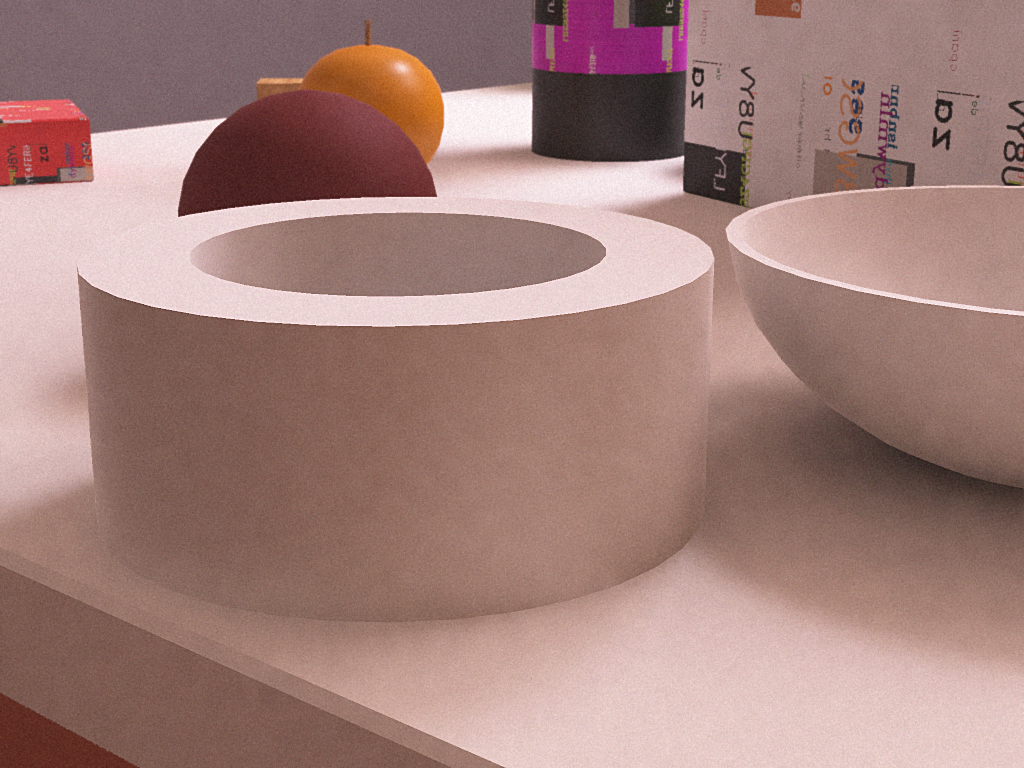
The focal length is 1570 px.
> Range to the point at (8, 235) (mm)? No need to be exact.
550
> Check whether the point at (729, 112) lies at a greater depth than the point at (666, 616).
Yes
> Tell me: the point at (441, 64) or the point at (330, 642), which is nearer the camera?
point at (330, 642)
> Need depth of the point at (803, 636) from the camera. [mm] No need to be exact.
242
